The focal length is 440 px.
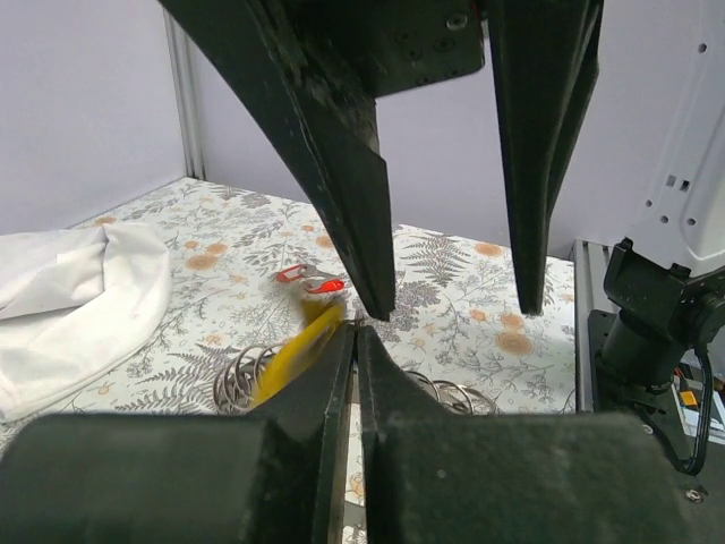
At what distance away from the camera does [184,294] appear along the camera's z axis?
521mm

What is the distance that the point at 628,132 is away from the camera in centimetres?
61.4

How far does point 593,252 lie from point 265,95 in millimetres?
686

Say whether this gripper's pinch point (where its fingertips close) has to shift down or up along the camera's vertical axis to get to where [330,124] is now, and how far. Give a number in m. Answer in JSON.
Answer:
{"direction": "up", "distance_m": 0.058}

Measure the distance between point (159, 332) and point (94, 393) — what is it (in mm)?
90

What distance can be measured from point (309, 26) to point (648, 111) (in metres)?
0.65

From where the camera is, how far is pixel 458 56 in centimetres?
13.3

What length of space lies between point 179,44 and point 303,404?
0.88 metres

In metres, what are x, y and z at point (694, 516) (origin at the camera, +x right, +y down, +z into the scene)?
(0.240, 0.173, 0.317)

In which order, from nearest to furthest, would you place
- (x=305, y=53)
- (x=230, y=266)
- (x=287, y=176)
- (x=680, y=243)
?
(x=305, y=53) → (x=680, y=243) → (x=230, y=266) → (x=287, y=176)

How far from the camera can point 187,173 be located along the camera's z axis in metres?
0.90

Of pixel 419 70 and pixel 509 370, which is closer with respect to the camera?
pixel 419 70

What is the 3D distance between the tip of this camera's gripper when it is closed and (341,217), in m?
0.05

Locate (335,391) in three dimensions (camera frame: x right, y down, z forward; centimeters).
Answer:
(-0.6, 2.3, 9.1)

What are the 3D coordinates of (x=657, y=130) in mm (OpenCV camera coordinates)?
(404, -203, 601)

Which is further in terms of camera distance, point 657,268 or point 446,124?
point 446,124

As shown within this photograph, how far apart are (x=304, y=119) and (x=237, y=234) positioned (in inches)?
23.11

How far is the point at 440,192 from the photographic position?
75.0 cm

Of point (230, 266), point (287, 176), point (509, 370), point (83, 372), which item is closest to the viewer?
point (83, 372)

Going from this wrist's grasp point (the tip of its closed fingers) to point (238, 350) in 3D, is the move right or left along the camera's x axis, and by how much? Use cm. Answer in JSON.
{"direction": "left", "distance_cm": 12.5}

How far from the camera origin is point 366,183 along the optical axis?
13.0 centimetres

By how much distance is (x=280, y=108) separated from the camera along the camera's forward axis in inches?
4.04

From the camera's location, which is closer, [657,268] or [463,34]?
[463,34]

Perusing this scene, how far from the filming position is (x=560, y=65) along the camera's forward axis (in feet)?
0.27

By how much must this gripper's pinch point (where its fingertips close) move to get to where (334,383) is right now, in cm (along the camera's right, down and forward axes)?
(-0.3, 0.4, -5.4)

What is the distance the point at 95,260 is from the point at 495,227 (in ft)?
1.92

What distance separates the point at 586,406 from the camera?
1.336ft
